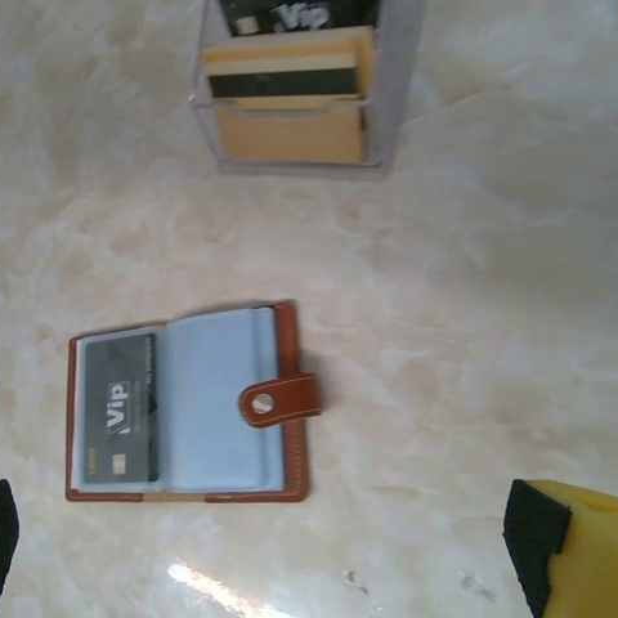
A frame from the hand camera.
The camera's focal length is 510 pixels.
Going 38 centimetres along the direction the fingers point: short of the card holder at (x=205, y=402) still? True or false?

false

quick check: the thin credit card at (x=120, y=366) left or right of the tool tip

For the thin credit card at (x=120, y=366), it's left.

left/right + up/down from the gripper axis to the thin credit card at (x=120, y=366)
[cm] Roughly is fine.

Move the gripper 8 centimetres to the left and 9 centimetres down.

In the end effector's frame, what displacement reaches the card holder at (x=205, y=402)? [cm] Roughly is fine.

In the gripper's frame, the offset from the fingertips to the card holder at (x=205, y=402) is 3 centimetres to the left, 9 centimetres down and 16 centimetres forward.

